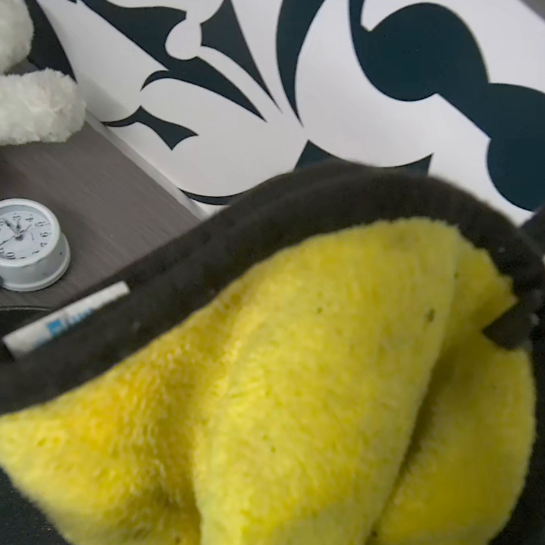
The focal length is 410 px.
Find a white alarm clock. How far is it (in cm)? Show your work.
Location: (14, 240)
Edges: (4, 200), (21, 291)
Size in the image = sqrt((21 - 4)^2 + (291 - 200)^2) = 93 px
True size: about 9.3 cm
Distance from the camera = focal length * true size / size in the image = 410 * 9.3 / 93 = 41.0 cm
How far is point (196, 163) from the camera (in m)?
0.551
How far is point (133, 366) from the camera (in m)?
0.062
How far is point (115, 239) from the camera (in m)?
0.510
